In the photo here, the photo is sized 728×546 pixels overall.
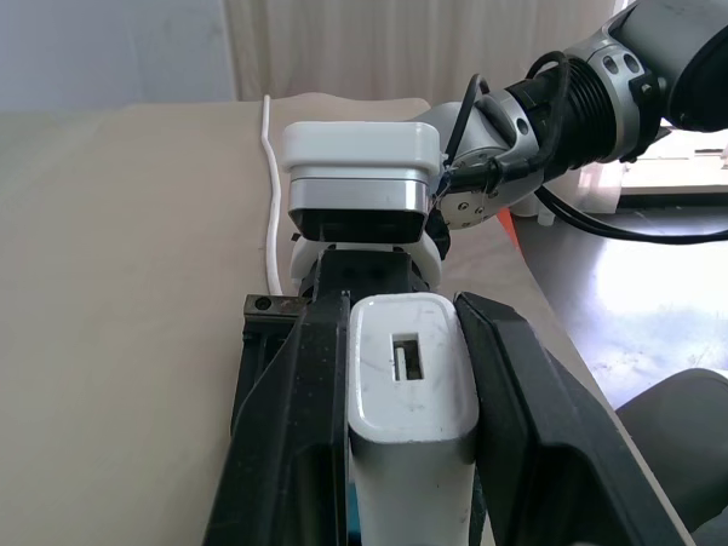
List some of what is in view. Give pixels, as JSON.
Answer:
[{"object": "curtain", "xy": [416, 35]}]

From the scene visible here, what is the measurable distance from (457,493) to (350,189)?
0.088 meters

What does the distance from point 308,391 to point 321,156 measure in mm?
87

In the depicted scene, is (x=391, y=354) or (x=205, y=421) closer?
(x=391, y=354)

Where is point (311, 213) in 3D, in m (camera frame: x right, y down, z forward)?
(-0.016, -0.018, 0.147)

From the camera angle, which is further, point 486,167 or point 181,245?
point 181,245

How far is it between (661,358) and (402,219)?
4.326 feet

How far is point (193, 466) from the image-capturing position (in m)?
0.184

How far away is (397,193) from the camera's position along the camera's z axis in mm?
140

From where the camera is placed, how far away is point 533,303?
0.273 meters

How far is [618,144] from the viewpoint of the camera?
24.1cm

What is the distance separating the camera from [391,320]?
93 mm

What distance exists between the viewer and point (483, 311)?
0.085 meters

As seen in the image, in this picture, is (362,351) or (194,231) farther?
(194,231)

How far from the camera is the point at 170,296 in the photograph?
276 millimetres

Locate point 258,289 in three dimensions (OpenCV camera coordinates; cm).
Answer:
(-6.2, 1.0, 28.2)

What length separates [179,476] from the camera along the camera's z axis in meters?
0.181
